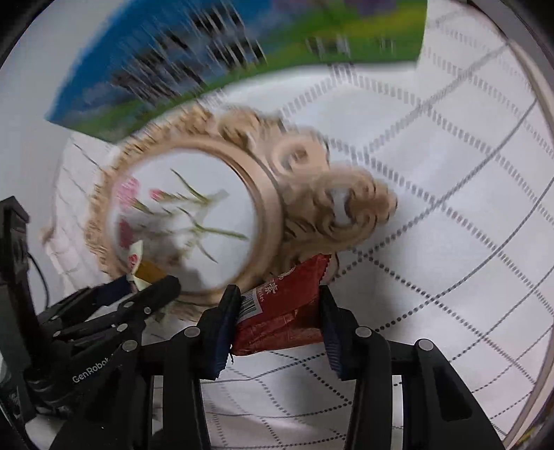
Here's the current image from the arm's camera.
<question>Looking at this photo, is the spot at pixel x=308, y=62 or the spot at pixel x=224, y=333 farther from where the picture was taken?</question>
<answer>The spot at pixel x=308, y=62.</answer>
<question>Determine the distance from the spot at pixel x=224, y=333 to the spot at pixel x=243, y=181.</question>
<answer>Approximately 0.111 meters.</answer>
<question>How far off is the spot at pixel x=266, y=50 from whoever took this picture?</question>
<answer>Approximately 0.117 meters.</answer>
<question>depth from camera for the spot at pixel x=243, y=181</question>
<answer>Approximately 0.157 meters.</answer>
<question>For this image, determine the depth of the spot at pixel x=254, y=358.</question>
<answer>Approximately 0.177 meters.</answer>
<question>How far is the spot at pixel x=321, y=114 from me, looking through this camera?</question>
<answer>Approximately 0.135 meters.</answer>
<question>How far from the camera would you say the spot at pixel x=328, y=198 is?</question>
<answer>Approximately 0.139 meters.</answer>
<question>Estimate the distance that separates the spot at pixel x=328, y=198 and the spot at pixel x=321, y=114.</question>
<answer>Approximately 0.061 meters.</answer>
